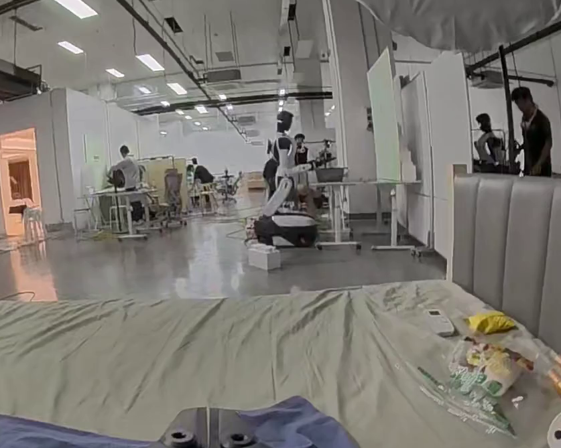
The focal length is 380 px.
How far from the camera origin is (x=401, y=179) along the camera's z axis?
3790mm

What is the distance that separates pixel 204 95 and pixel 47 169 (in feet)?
11.72

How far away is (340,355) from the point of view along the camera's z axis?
75.9cm

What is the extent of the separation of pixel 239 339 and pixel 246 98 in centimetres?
736.0

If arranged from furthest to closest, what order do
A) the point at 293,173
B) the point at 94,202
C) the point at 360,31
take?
the point at 94,202
the point at 360,31
the point at 293,173

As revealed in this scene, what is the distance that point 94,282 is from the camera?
10.779ft

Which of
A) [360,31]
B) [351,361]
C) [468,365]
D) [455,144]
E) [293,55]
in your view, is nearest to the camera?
[468,365]

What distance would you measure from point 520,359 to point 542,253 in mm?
283

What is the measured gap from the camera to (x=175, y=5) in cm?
716.6

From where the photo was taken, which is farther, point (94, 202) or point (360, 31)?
point (94, 202)

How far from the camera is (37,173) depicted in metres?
6.48

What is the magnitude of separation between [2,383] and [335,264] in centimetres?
310.3

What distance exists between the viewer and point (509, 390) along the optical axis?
55.2cm

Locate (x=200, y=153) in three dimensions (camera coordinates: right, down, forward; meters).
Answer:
(-1.599, -1.444, 7.523)

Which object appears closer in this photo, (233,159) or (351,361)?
(351,361)

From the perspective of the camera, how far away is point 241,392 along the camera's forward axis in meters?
0.63

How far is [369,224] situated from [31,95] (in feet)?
22.81

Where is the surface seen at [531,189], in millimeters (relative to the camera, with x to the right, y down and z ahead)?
(583, -86, 770)

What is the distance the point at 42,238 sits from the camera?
600.0 cm

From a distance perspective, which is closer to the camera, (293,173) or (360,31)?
(293,173)

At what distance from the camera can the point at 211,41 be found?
7.87 meters

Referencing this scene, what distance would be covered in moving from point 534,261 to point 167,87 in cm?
807.8

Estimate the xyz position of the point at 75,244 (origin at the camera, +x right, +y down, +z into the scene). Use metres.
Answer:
(-3.175, 0.296, 5.321)
